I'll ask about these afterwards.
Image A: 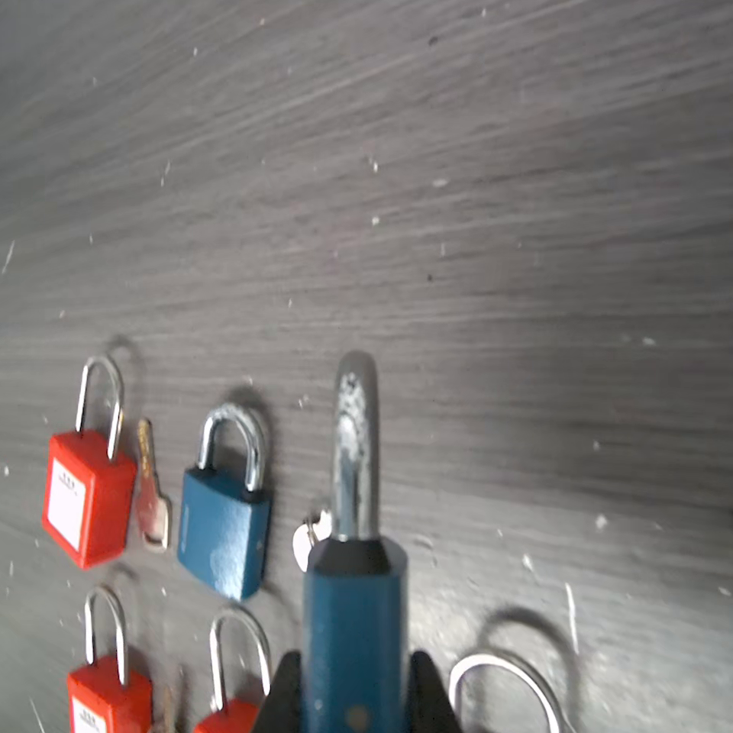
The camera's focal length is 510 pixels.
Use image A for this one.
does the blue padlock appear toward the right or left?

left

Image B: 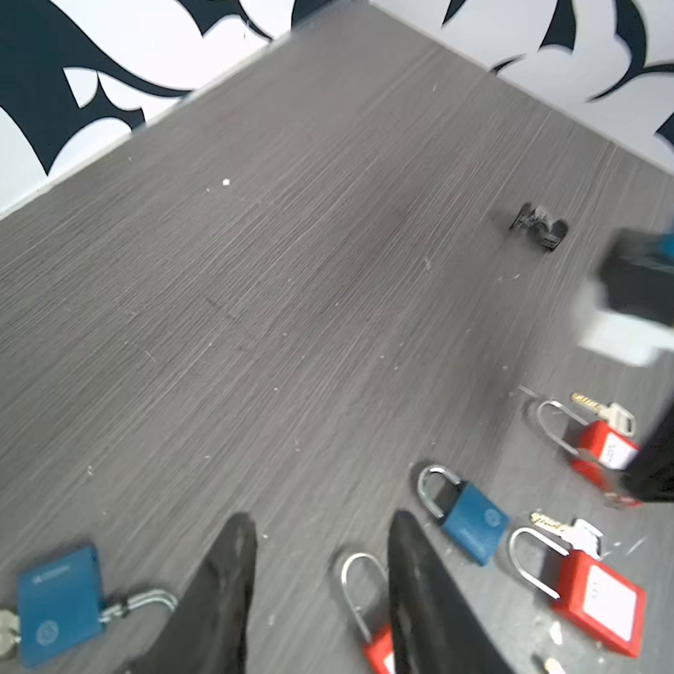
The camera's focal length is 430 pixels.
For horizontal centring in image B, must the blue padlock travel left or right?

left

